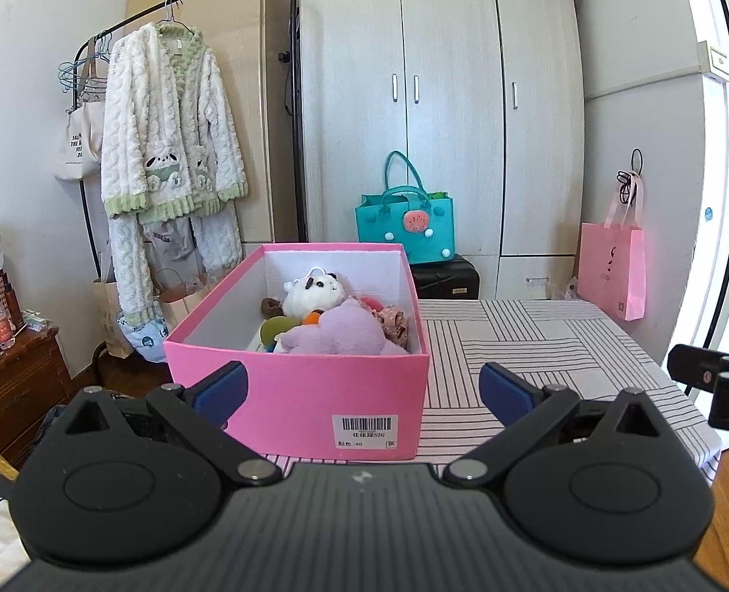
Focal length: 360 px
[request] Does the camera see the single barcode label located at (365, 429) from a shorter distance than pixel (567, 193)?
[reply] yes
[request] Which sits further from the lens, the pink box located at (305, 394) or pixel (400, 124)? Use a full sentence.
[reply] Of pixel (400, 124) and the pink box located at (305, 394), the one sitting further away is pixel (400, 124).
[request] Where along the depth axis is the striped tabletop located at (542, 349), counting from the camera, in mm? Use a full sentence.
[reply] The distance from the camera to the striped tabletop located at (542, 349) is 440 millimetres.
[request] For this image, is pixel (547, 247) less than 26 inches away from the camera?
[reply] no
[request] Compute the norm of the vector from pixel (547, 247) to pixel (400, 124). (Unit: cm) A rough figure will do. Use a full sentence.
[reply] The segment joining pixel (547, 247) and pixel (400, 124) has a length of 73 centimetres.
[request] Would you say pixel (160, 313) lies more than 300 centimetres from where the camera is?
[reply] no
